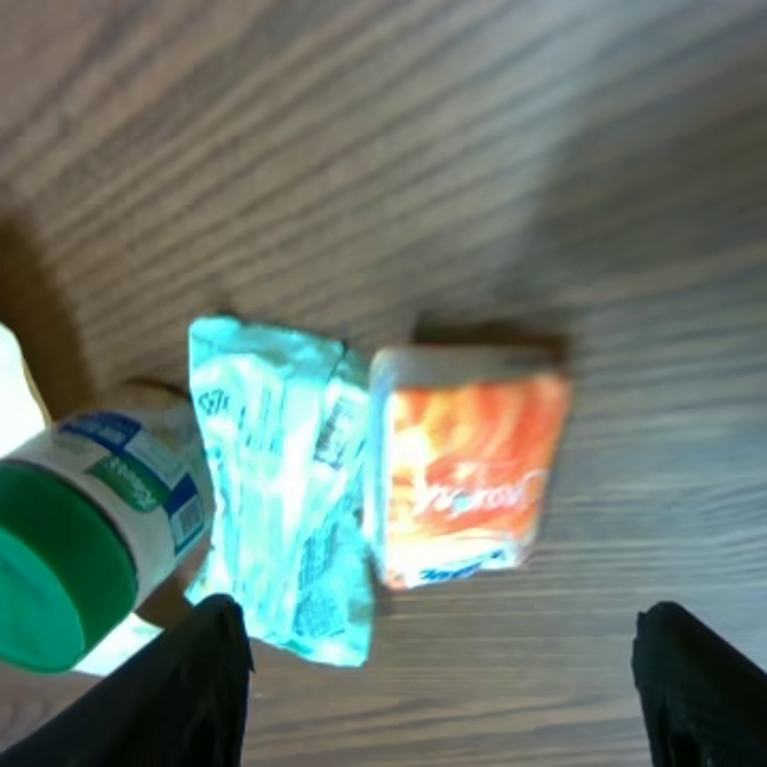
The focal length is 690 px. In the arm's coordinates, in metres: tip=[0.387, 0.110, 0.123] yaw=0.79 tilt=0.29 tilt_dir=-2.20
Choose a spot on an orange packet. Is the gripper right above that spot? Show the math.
Orange packet: at (469, 401)
Going straight down, the gripper lands at: (584, 313)
Error right in the image ≈ -0.024 m
Error up in the image ≈ -0.014 m
Image right, in the arm's axes = (cos(yaw), sin(yaw)) = (cos(0.79), sin(0.79)) = (0.704, 0.710)
Image up, in the arm's axes = (-sin(yaw), cos(yaw)) = (-0.710, 0.704)
Move = error right * image right + error up * image up = -0.024 * (0.704, 0.710) + (-0.014) * (-0.710, 0.704) = (-0.007, -0.027) m
Goal = tip + move = (0.387, 0.110) + (-0.007, -0.027) = (0.380, 0.083) m
Distance to move = sqrt((-0.007)^2 + (-0.027)^2) = 0.028 m
Lined up (within 0.02 m)? 0.028 >= 0.02, so no
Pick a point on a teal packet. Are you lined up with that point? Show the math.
Teal packet: at (275, 376)
Going straight down, the gripper lands at: (584, 313)
Error right in the image ≈ -0.096 m
Error up in the image ≈ -0.026 m
Image right, in the arm's axes = (cos(yaw), sin(yaw)) = (cos(0.79), sin(0.79)) = (0.704, 0.710)
Image up, in the arm's axes = (-sin(yaw), cos(yaw)) = (-0.710, 0.704)
Move = error right * image right + error up * image up = -0.096 * (0.704, 0.710) + (-0.026) * (-0.710, 0.704) = (-0.049, -0.086) m
Goal = tip + move = (0.387, 0.110) + (-0.049, -0.086) = (0.338, 0.024) m
Distance to move = sqrt((-0.049)^2 + (-0.086)^2) = 0.099 m
Lined up (within 0.02 m)? 0.099 >= 0.02, so no
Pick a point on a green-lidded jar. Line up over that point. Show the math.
Green-lidded jar: at (52, 540)
Going straight down, the gripper lands at: (584, 313)
Error right in the image ≈ -0.137 m
Error up in the image ≈ -0.057 m
Image right, in the arm's axes = (cos(yaw), sin(yaw)) = (cos(0.79), sin(0.79)) = (0.704, 0.710)
Image up, in the arm's axes = (-sin(yaw), cos(yaw)) = (-0.710, 0.704)
Move = error right * image right + error up * image up = -0.137 * (0.704, 0.710) + (-0.057) * (-0.710, 0.704) = (-0.056, -0.137) m
Goal = tip + move = (0.387, 0.110) + (-0.056, -0.137) = (0.331, -0.027) m
Distance to move = sqrt((-0.056)^2 + (-0.137)^2) = 0.148 m
Already lined up (within 0.02 m)? 0.148 >= 0.02, so no
